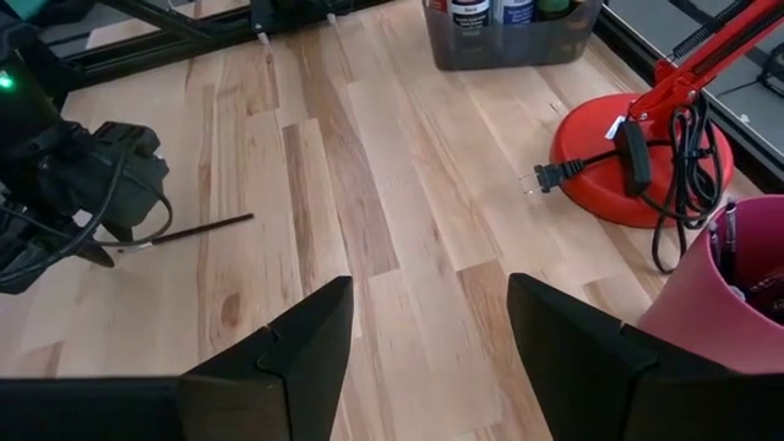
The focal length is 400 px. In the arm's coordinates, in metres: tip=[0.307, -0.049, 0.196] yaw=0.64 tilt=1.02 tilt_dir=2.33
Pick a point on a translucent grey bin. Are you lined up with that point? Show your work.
Translucent grey bin: at (543, 42)
Spot straight below the gripper: (468, 427)
Error right in the picture ≈ 0.122 m
Error up in the picture ≈ 0.380 m
Picture right, in the arm's axes = (cos(yaw), sin(yaw)) = (cos(0.64), sin(0.64)) = (0.802, 0.597)
Picture up, in the arm's axes = (-sin(yaw), cos(yaw)) = (-0.597, 0.802)
Move = error right · picture right + error up · picture up = 0.122 · (0.802, 0.597) + 0.380 · (-0.597, 0.802) = (-0.129, 0.378) m
New position = tip + move = (0.307, -0.049) + (-0.129, 0.378) = (0.178, 0.329) m
Length of the move = √((-0.129)² + 0.378²) = 0.399 m
Lined up (within 0.02 m)? 0.399 ≥ 0.02, so no
